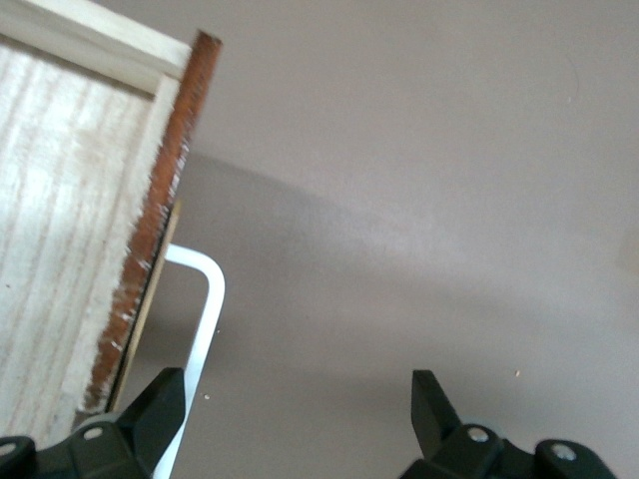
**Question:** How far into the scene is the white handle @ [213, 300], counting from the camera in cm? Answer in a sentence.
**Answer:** The white handle @ [213, 300] sits about 18cm away.

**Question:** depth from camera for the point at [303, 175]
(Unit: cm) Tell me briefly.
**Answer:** Somewhere near 34cm.

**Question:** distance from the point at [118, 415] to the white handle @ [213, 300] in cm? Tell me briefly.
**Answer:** About 7cm, straight-line.

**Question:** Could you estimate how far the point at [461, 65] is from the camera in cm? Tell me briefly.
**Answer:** 38cm from the camera.

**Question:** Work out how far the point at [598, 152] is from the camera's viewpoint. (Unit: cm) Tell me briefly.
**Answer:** Somewhere near 44cm.

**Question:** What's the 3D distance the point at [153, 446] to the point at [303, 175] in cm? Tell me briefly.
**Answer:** roughly 25cm

